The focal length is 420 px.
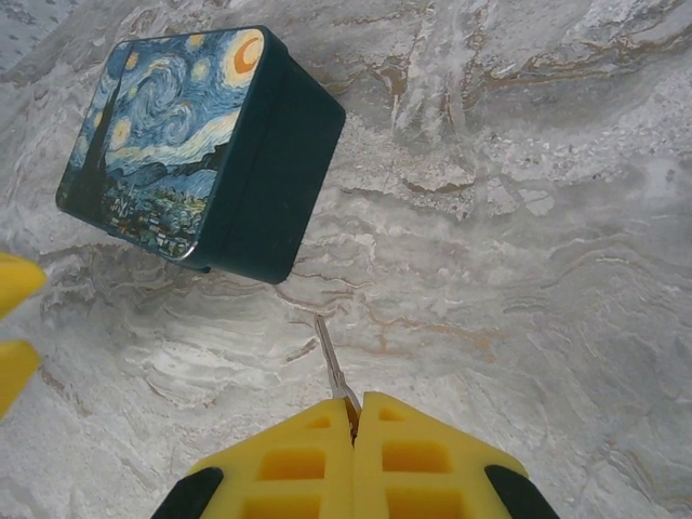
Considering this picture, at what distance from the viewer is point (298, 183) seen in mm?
252

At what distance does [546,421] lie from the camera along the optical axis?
17.3 centimetres

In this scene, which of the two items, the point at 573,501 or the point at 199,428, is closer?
the point at 573,501

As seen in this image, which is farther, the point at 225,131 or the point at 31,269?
the point at 31,269

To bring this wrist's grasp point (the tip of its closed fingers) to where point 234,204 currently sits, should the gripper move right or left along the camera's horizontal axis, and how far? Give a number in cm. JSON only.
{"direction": "left", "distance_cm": 5.9}

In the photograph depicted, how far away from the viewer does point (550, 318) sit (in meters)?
0.181

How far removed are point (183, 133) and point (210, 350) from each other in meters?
0.143

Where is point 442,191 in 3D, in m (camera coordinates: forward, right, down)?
(0.222, 0.050, -0.036)

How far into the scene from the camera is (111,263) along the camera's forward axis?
1.248 ft

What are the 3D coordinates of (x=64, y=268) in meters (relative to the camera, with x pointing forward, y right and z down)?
(0.427, -0.289, 0.009)

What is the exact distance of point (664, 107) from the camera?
0.177 metres

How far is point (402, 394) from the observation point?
20.8 centimetres

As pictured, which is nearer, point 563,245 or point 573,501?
point 573,501

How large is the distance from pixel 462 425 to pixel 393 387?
38mm

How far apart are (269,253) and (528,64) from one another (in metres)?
0.171

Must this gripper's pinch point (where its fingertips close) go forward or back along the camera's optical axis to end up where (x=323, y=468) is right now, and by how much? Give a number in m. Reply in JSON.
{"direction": "back", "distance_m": 0.027}

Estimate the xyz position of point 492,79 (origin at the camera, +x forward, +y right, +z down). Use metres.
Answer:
(0.222, 0.077, -0.095)

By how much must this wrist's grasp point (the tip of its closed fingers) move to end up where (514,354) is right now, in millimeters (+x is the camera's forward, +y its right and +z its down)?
(92, 73, 6)

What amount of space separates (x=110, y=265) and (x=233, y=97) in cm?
24.6

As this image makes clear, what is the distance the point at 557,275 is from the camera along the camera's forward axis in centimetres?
18.4

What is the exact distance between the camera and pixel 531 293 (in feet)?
0.616

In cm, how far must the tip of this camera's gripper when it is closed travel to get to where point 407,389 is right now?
12.1

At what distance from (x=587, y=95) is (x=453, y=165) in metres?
0.068

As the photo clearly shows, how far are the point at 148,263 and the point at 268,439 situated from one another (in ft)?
1.039

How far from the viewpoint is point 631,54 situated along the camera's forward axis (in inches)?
7.40

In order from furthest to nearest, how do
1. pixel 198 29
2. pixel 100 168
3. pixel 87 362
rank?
pixel 198 29, pixel 87 362, pixel 100 168

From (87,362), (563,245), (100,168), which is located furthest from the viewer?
(87,362)
